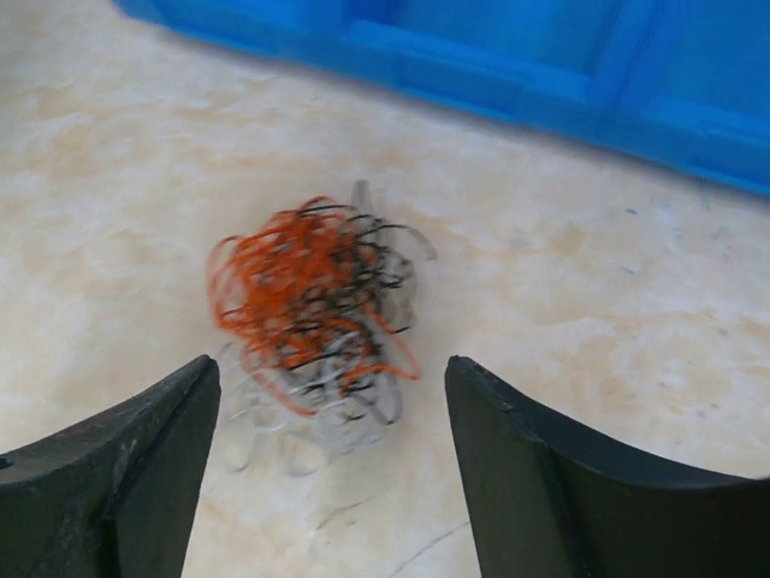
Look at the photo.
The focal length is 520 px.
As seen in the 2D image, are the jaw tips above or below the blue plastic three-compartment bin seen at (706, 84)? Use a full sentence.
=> The jaw tips appear below the blue plastic three-compartment bin seen at (706, 84) in the 2D image.
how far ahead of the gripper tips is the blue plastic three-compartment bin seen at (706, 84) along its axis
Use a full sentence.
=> To be level with the blue plastic three-compartment bin, the gripper must still advance 19.9 centimeters.
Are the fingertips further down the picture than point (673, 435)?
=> No.
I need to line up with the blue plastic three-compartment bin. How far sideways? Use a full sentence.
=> Laterally, the blue plastic three-compartment bin lies away from the gripper tips by 21.0 centimeters right.
